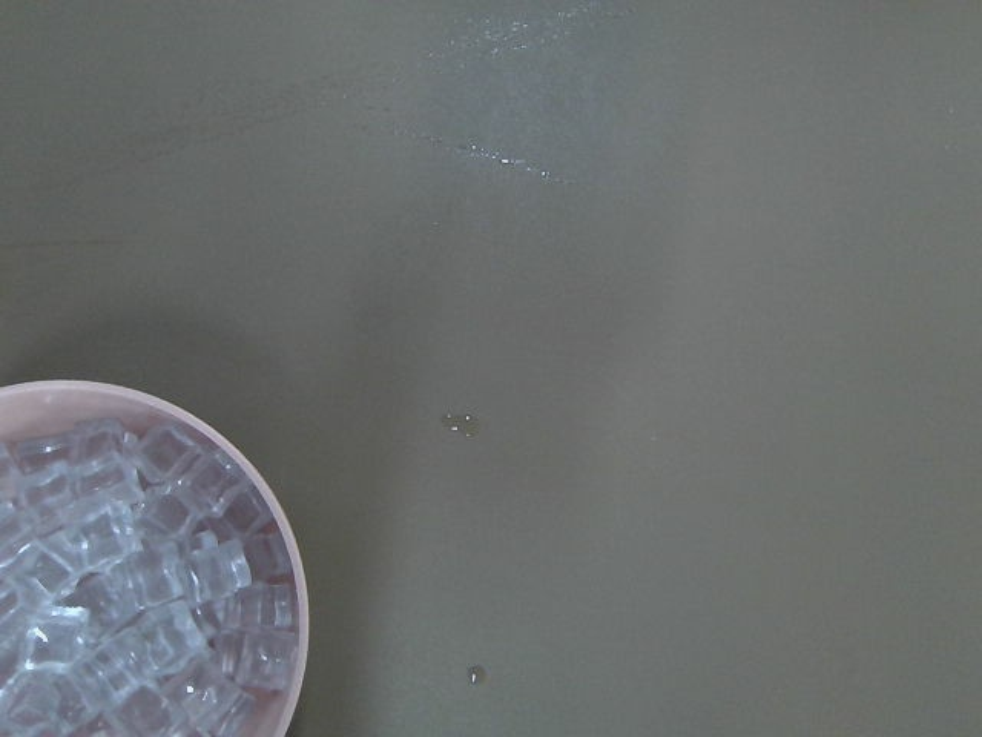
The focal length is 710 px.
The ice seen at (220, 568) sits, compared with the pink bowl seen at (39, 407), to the right in the photo.
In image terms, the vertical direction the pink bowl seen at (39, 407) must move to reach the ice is down.
